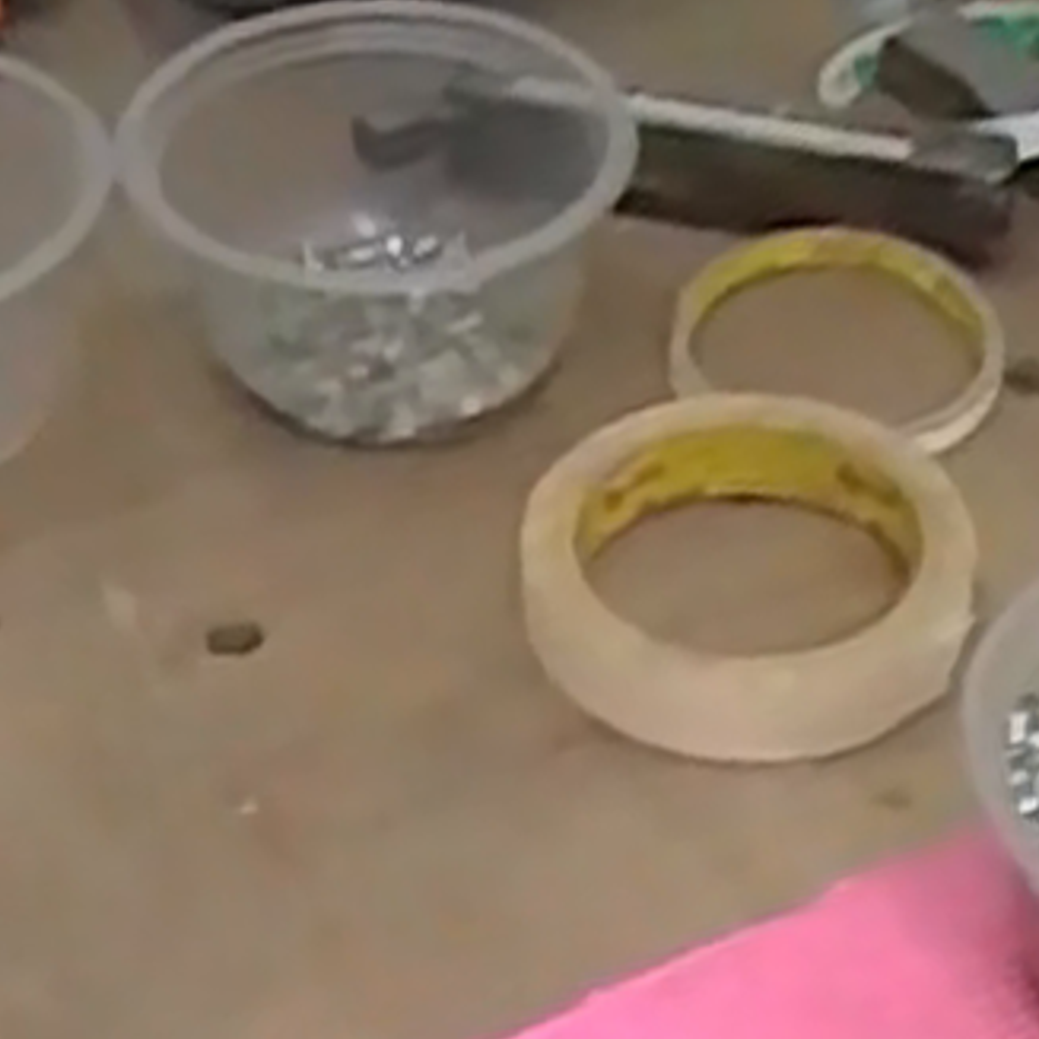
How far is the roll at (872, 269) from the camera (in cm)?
61.8
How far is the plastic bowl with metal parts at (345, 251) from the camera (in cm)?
59.5
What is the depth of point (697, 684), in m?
0.54
